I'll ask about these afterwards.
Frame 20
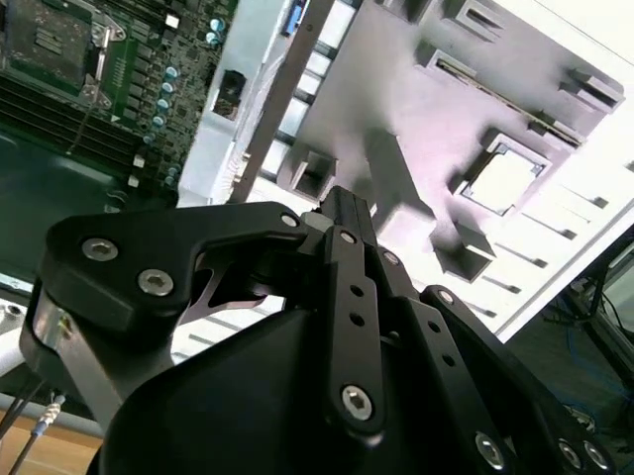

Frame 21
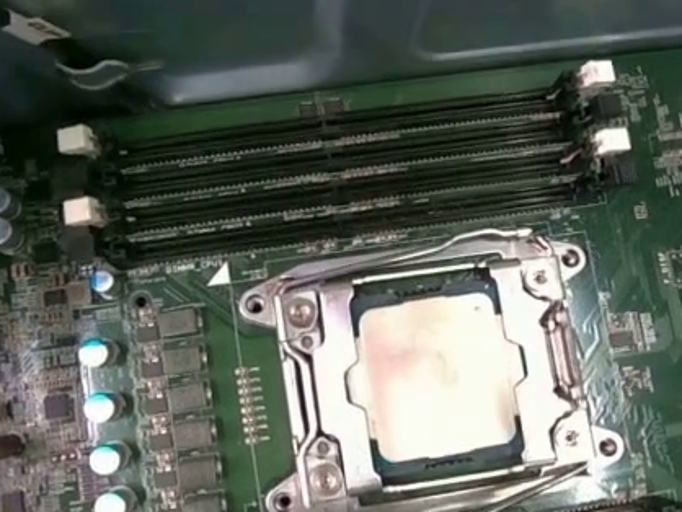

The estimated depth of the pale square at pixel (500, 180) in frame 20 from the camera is 335 millimeters.
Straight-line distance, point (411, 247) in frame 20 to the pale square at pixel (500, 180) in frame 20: 159 millimeters.
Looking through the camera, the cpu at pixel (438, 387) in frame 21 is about 176 millimeters away.
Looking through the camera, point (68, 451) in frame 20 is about 834 millimeters away.
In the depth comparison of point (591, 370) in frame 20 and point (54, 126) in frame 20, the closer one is point (54, 126) in frame 20.
